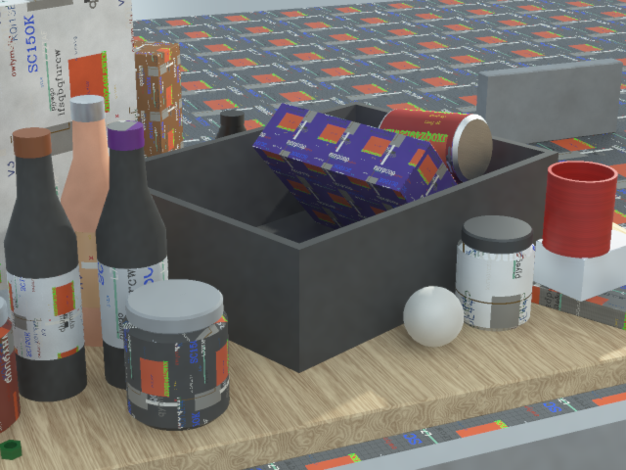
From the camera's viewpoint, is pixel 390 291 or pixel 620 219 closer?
pixel 390 291

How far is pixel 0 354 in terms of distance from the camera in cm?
93.9

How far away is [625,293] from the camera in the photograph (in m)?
1.183

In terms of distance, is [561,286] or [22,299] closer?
[22,299]

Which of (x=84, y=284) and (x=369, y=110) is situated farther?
(x=369, y=110)

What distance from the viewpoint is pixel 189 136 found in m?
3.870

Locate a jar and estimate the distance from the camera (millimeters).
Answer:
(176, 354), 939 millimeters

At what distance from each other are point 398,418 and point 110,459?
0.249 m

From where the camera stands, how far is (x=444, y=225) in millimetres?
1169

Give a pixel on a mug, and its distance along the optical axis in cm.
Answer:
(579,209), 113.2 cm

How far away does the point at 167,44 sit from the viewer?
1.327 m

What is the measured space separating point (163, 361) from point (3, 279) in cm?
31.4

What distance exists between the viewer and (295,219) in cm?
142.2

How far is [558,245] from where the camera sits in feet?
3.787

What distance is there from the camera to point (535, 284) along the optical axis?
1.203 meters

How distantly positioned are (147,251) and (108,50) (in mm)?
305

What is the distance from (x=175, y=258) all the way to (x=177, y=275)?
1.7 cm

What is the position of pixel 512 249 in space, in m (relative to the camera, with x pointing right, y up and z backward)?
(0.187, -0.013, -1.114)

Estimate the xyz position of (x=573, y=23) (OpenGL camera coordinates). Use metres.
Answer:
(1.244, 1.006, -5.644)
